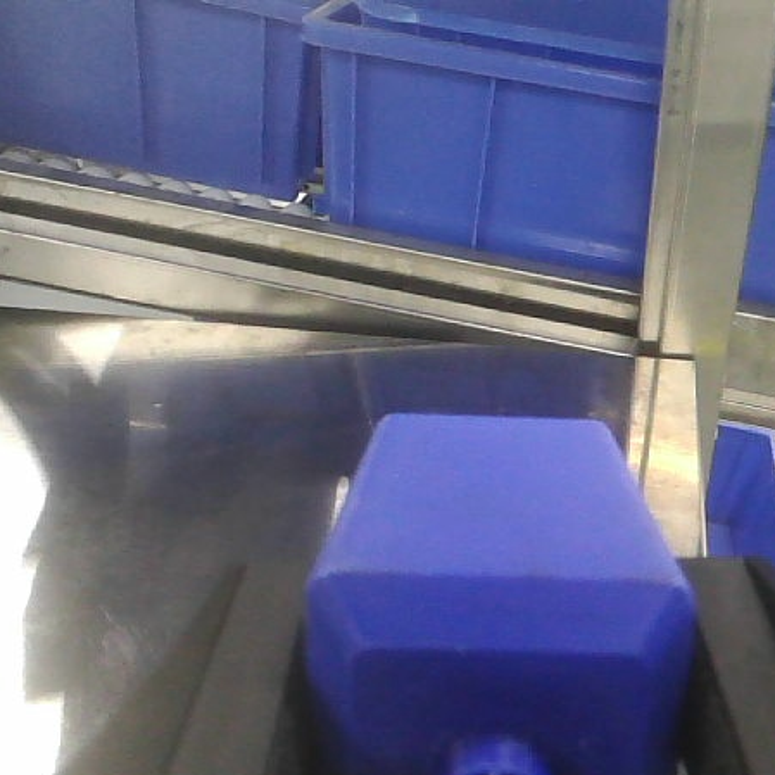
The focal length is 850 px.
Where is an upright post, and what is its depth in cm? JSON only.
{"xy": [703, 207], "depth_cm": 57.2}
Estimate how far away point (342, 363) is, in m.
0.607
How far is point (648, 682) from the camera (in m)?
0.093
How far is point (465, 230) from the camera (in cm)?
67.4
